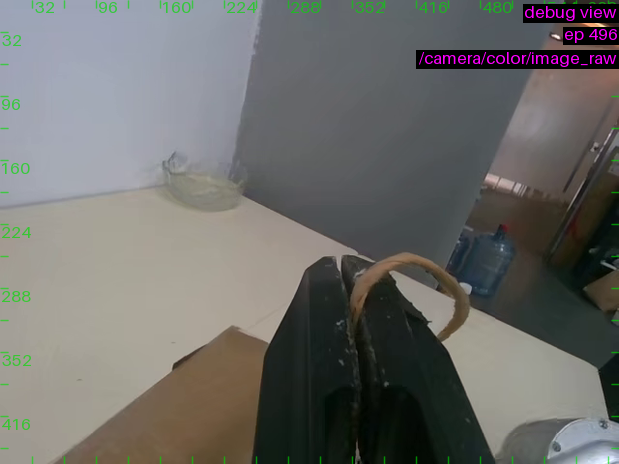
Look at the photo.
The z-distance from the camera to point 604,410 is 19.6 inches.
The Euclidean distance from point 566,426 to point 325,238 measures 23.1 inches.
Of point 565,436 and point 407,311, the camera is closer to point 407,311.
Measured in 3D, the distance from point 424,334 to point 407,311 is 0.2 inches.
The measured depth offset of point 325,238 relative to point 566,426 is 22.2 inches.
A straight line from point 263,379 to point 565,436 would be 9.6 inches long.
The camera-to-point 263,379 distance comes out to 2.5 inches.
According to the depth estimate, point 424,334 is 2.6 inches from the camera.
